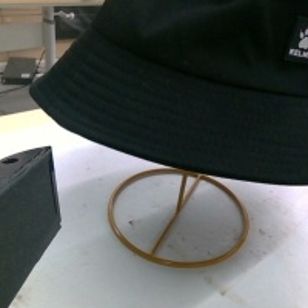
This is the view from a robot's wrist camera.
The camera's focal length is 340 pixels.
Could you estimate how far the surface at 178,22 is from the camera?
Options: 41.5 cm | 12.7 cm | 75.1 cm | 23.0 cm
23.0 cm
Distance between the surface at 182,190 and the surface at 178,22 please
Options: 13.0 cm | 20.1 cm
20.1 cm
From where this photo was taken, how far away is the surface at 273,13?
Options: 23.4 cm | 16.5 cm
23.4 cm
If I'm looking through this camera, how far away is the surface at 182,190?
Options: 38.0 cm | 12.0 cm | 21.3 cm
38.0 cm
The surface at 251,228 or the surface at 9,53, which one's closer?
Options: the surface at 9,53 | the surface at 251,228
the surface at 251,228
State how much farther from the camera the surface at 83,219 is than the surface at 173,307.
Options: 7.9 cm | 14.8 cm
7.9 cm
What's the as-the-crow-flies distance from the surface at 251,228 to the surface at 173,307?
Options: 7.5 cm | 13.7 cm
13.7 cm
